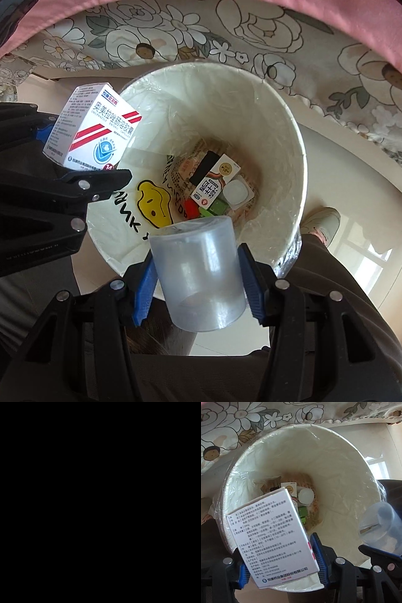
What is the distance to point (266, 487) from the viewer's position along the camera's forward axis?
398 millimetres

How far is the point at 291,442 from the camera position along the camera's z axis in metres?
0.202

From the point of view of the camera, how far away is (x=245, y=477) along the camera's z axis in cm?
18.3

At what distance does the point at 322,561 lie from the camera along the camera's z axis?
0.081 m

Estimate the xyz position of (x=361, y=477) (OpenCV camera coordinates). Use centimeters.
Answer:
(10.2, -4.1, 19.8)

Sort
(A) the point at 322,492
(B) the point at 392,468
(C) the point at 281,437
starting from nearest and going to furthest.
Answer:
(C) the point at 281,437, (A) the point at 322,492, (B) the point at 392,468

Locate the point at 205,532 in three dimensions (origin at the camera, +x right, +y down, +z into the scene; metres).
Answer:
(-0.222, 0.071, 0.233)

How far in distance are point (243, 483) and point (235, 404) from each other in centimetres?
12.7

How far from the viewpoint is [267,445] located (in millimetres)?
168

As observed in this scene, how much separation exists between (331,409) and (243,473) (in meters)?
0.162

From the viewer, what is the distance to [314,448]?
0.734 ft

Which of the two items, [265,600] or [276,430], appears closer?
[276,430]

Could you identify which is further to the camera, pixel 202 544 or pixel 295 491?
pixel 295 491

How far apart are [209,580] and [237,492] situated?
138mm

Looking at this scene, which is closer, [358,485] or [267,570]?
[267,570]

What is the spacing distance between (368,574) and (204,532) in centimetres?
31.8

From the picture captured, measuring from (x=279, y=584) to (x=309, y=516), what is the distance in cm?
37.7

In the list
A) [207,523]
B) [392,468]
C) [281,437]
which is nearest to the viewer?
[281,437]

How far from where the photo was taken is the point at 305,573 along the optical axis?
71 millimetres

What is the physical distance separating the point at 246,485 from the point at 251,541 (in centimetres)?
16.2

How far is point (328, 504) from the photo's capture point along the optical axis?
365 mm

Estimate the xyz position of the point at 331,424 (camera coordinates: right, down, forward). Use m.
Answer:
(0.056, -0.137, 0.194)

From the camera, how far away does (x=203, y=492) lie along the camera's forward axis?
1.205 ft
